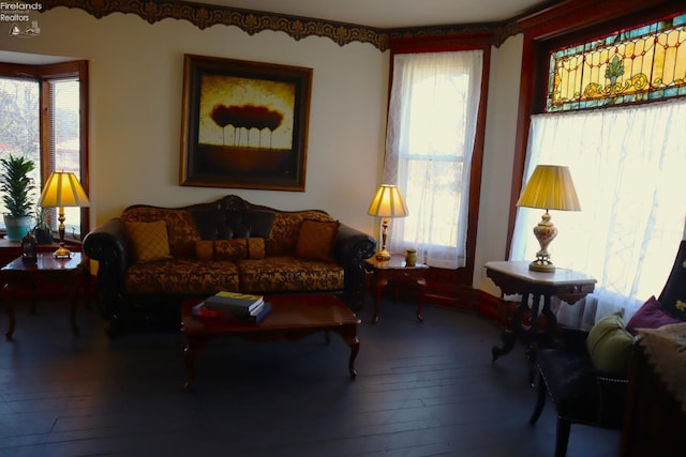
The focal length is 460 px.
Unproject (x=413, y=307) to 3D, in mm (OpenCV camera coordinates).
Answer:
(715, 808, 4680)

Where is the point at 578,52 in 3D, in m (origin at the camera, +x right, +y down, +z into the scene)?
(1.89, -1.41, 3.69)

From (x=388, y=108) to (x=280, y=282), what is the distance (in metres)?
2.25

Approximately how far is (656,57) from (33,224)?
211 inches

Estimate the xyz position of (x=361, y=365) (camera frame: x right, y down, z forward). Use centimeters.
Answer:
(13, 96, 321)

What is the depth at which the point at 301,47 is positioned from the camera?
15.2ft

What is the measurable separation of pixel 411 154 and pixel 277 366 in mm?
2609

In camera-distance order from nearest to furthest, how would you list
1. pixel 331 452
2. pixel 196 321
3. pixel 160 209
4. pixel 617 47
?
pixel 331 452 → pixel 196 321 → pixel 617 47 → pixel 160 209

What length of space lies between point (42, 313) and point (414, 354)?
3167mm

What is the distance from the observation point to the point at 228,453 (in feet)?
7.06

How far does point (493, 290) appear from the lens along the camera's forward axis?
444 cm

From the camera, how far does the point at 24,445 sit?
212cm

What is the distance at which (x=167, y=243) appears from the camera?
4.02 m

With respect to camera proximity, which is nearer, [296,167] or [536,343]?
[536,343]

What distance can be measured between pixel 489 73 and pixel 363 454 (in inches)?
145

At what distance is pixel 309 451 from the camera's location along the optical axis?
220 centimetres

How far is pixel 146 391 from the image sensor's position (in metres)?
2.69

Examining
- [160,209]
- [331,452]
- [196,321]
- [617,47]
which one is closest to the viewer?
[331,452]

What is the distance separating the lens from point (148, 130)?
4.39 metres

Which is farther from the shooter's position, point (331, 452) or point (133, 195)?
point (133, 195)

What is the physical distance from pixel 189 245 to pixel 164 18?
213 centimetres

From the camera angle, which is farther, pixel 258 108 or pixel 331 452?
pixel 258 108

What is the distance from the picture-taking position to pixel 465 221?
4570 millimetres
